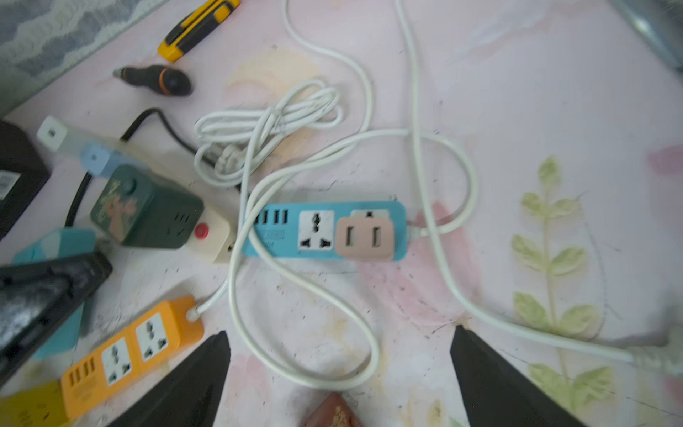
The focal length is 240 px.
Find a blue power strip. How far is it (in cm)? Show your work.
Pixel: (295, 228)
Edge pixels: (330, 203), (330, 259)
Apparent size = 259 - 203 = 56 px
True size: about 4.8 cm
Depth = focal length * true size / apparent size = 240 * 4.8 / 56 = 20.6 cm
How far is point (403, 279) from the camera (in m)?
0.225
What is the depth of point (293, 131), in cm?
26.9
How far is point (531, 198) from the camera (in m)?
0.210
